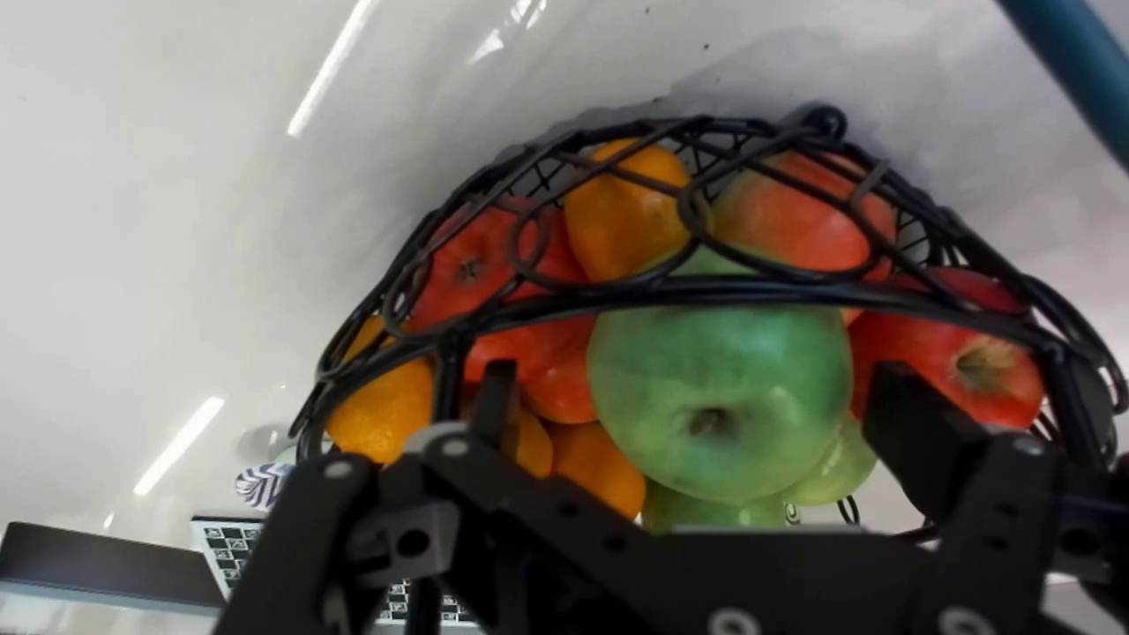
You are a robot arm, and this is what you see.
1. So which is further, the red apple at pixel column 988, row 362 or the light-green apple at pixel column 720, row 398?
the red apple
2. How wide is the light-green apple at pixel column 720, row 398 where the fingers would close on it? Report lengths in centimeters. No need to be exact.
~7 cm
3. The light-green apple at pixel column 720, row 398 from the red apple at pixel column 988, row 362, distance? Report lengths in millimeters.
~121 mm
